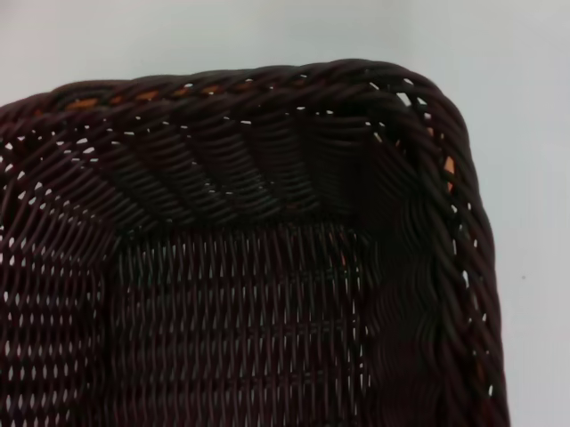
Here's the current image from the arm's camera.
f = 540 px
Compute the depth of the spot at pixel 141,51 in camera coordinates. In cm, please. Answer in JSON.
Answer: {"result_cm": 35.4}
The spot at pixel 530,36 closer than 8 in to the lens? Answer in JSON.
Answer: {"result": false}
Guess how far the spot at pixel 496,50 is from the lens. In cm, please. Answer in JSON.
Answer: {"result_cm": 32.5}
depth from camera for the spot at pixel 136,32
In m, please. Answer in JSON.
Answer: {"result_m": 0.357}
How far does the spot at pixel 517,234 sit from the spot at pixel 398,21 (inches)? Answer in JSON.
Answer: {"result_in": 5.8}
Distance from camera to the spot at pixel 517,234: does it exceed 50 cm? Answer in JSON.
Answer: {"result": false}
